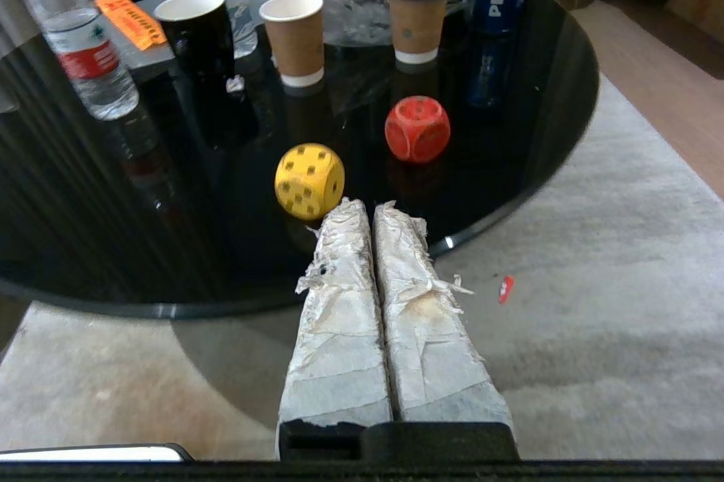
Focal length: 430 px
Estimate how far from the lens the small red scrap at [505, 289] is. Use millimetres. Its depth is about 838mm.
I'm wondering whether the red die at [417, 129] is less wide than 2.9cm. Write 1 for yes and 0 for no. 0
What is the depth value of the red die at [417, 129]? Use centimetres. Approximately 41.9cm.
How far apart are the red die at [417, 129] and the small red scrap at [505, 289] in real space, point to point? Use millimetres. My estimate is 531mm.
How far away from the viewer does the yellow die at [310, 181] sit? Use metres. I'd say 0.378m.
